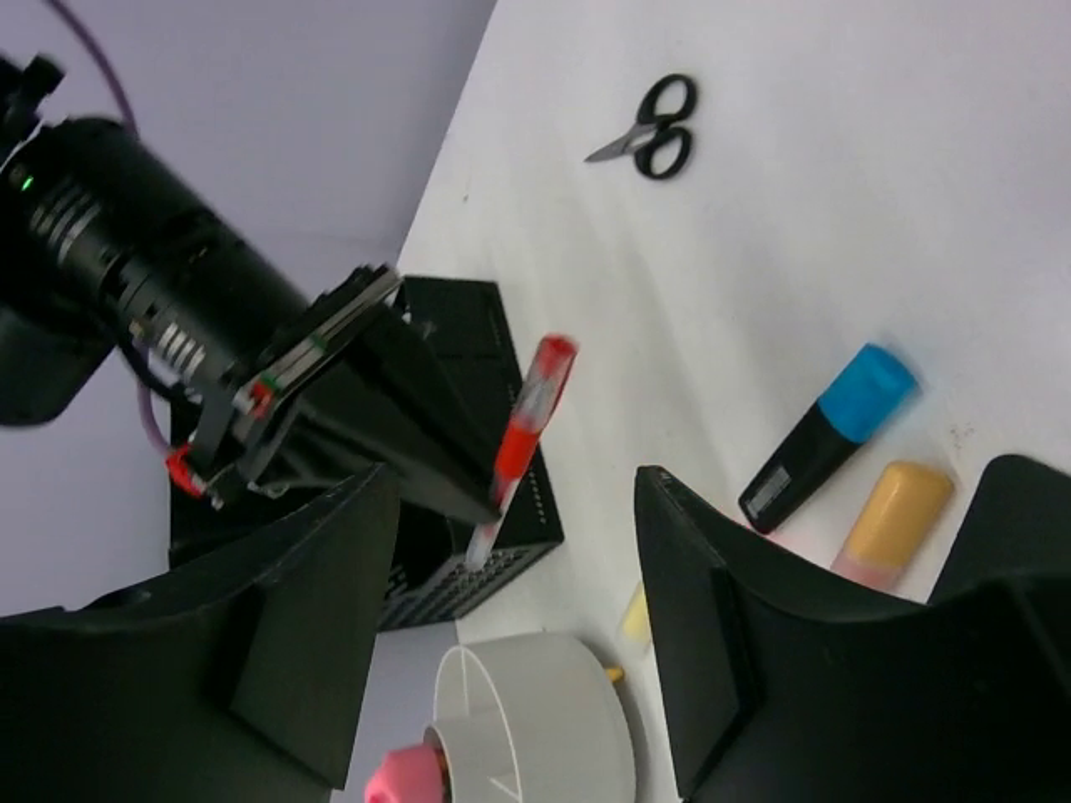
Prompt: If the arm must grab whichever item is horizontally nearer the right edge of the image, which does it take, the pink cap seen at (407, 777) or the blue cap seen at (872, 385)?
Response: the blue cap

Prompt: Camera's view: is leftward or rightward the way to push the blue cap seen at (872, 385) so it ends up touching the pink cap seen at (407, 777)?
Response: leftward

